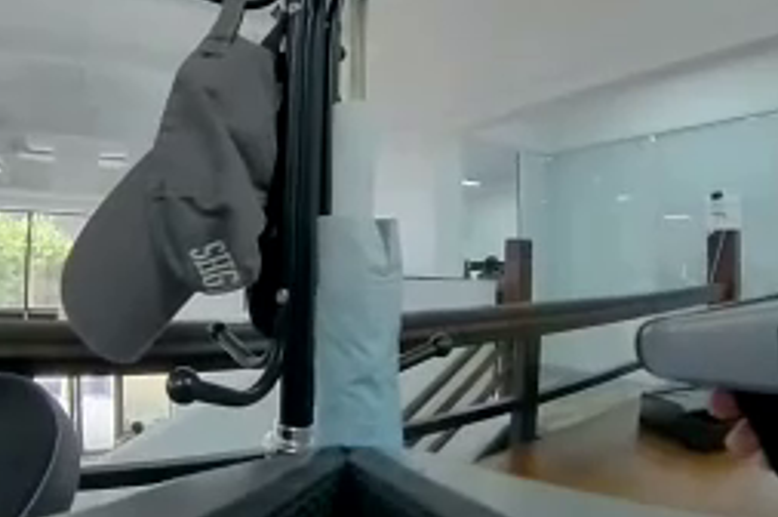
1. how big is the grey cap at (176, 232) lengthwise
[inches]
9.9
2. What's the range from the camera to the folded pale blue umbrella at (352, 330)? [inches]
11.7
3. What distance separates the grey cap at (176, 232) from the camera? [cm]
30.0
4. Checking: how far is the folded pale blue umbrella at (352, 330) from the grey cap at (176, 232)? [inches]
5.2
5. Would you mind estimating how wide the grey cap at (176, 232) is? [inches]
4.0
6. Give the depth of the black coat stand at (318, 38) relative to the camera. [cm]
38.2
